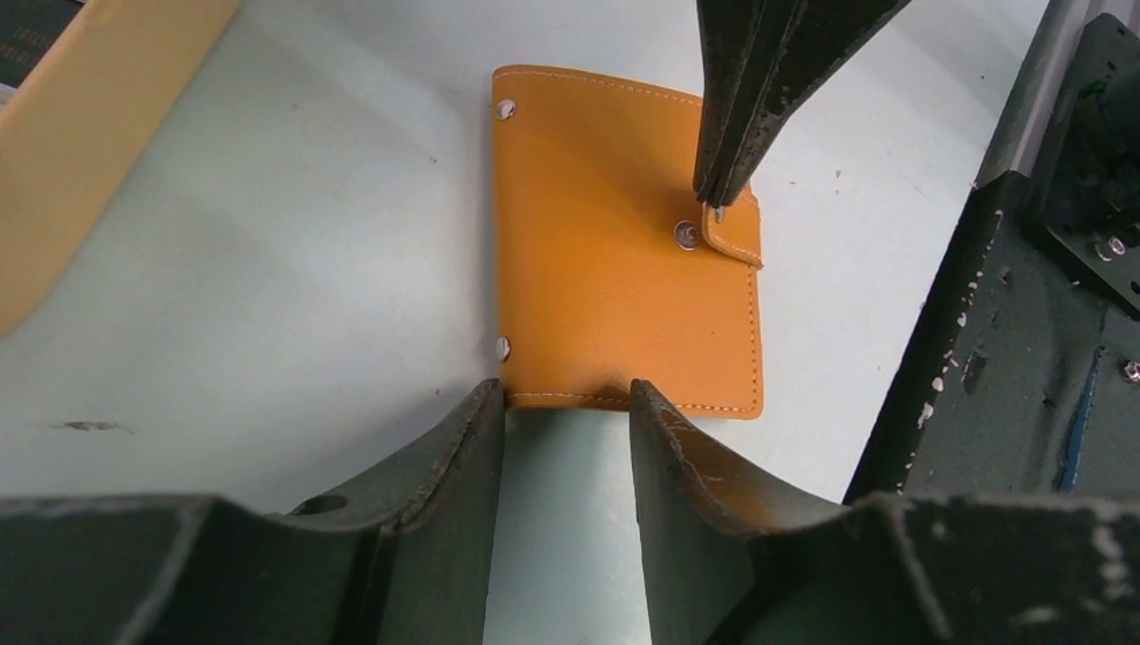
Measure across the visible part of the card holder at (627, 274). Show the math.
Physical size ≈ 8.0 cm
Opposite edges: (498, 245), (759, 240)
Size in the image = √((759 - 498)² + (245 - 240)²) = 261 px
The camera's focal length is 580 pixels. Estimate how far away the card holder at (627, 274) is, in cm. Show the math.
Distance = focal length · physical size / size in the image = 580 · 8.0 / 261 = 17.8 cm
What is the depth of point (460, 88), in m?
0.183
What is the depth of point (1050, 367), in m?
0.225
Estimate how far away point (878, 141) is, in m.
0.242
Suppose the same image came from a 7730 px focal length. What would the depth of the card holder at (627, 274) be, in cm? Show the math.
Distance = focal length · physical size / size in the image = 7730 · 8.0 / 261 = 236.9 cm
